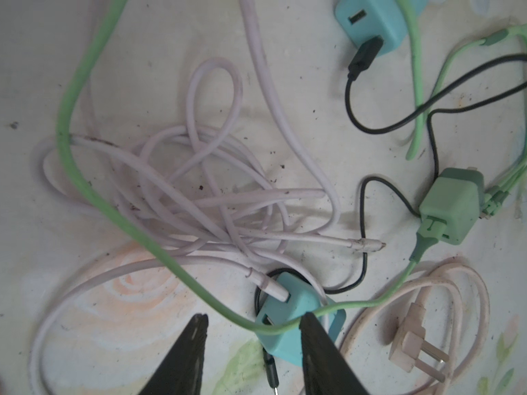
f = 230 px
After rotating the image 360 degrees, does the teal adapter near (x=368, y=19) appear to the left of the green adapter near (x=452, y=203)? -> Yes.
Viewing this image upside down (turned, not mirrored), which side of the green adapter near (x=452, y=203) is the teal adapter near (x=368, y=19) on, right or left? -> Right.
